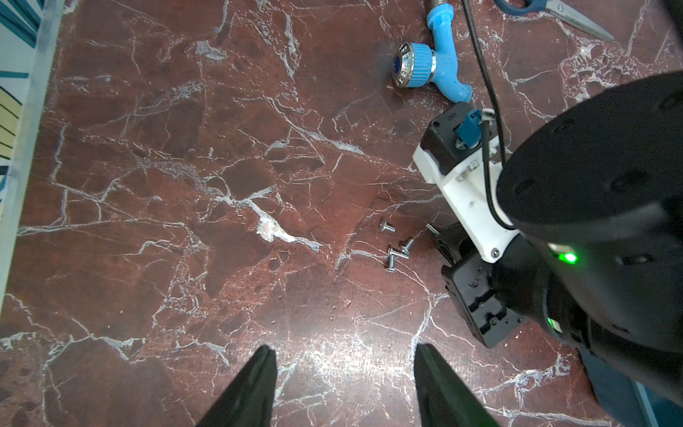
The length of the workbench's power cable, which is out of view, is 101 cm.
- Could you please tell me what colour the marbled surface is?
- Reddish brown with white veins
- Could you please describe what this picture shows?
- A robot gripper's black fingers are over a veined, marble-like surface with a few small screws, a blue tap-like fitting and part of a pair of scissors, while a black robotic device with a white bracket fills the right side.
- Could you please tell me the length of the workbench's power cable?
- 101 cm
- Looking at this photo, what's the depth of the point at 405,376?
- around 0.26 m
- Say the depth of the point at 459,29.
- around 0.29 m
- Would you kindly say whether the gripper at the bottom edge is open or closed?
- The gripper is open.
